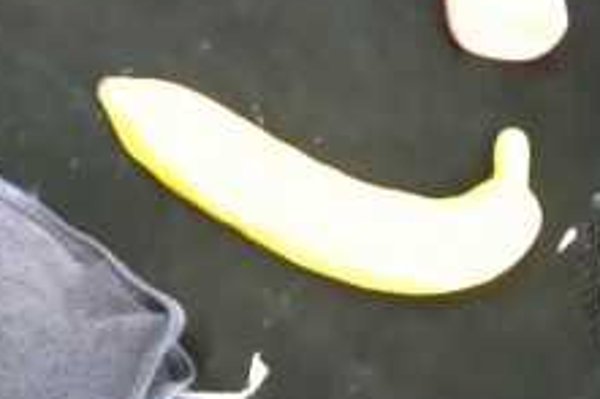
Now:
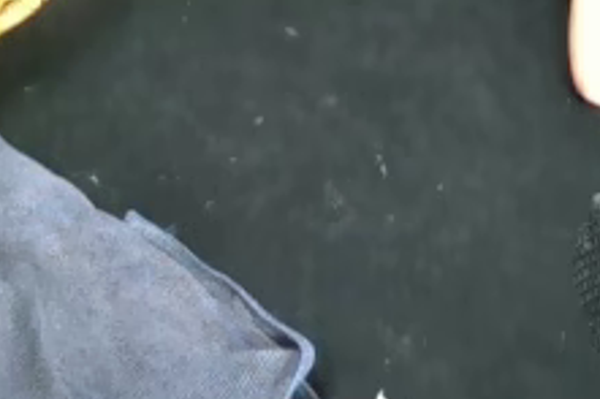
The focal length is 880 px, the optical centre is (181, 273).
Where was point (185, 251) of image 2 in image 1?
[48, 213]
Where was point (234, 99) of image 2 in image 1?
[101, 50]
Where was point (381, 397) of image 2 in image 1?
[256, 359]
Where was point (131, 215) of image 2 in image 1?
out of view
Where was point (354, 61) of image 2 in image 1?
[227, 9]
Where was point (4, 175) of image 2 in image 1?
out of view
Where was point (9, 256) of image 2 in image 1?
out of view
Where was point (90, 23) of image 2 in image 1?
out of view
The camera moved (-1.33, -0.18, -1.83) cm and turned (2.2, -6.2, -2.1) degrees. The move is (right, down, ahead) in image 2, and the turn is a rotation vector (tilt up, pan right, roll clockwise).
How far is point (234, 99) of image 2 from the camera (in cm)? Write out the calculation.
Match in image 1: (101, 50)
Lens distortion: small
With the camera's turn undone = (101, 50) rotated by (-2.2, 6.2, 2.1) degrees = (204, 85)
Shift in x = 204 - 234 = -30 px
Pixels from centre = 204 - 181 = 23 px
Depth = (focal length * move right - pixels from centre * move ahead) / shift = (880 * (-1.33) - 23 * (-1.83)) / (-30) = (-1170.4 - (-42.09)) / (-30) = -1128.31 / (-30) = 37.6 cm
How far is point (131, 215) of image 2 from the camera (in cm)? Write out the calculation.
Match in image 1: out of view, so can't triangulate
Depth by eye ≈ 33.6 cm
